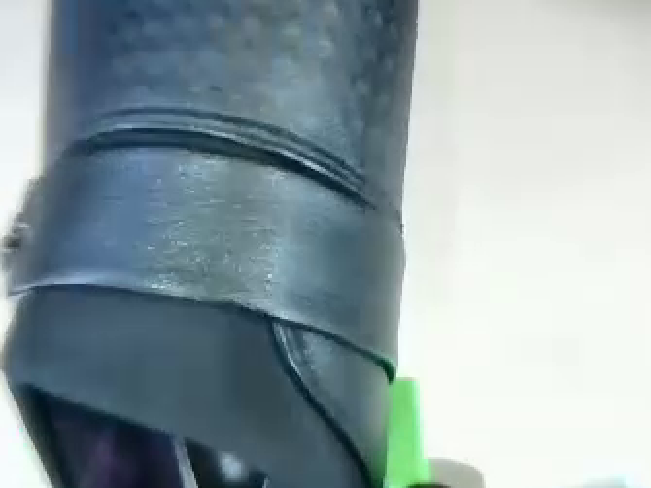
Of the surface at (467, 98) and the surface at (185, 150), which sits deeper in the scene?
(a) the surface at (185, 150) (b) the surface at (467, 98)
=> b
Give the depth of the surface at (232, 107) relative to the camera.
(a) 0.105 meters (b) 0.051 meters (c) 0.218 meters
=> a
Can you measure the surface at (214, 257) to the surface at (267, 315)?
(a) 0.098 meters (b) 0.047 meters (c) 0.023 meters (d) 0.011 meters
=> d
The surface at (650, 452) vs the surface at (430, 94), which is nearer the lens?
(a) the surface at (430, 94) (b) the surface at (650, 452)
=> a
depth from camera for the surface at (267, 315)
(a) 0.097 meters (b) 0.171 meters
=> a
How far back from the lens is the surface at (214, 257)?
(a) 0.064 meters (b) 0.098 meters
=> b
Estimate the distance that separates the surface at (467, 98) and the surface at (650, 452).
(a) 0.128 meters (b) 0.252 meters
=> b
